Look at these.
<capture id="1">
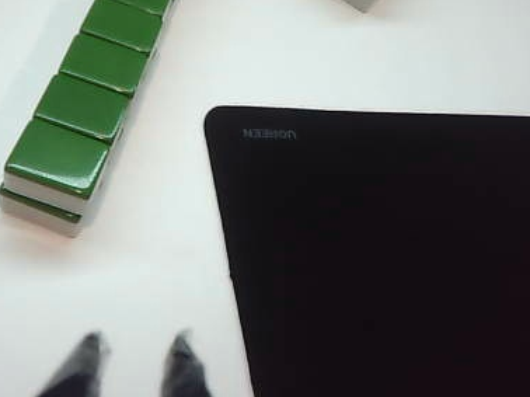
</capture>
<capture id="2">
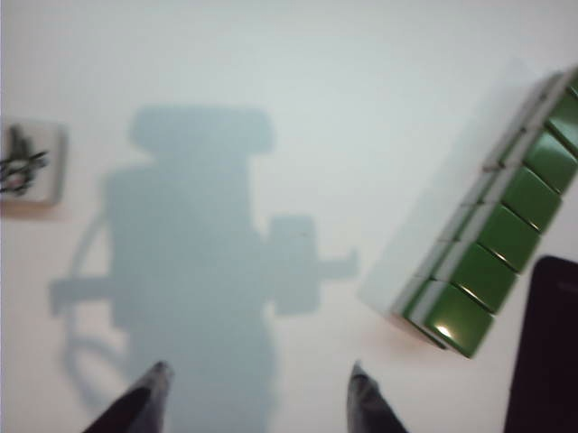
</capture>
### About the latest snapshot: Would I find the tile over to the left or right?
Right.

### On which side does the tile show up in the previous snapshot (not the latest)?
Left.

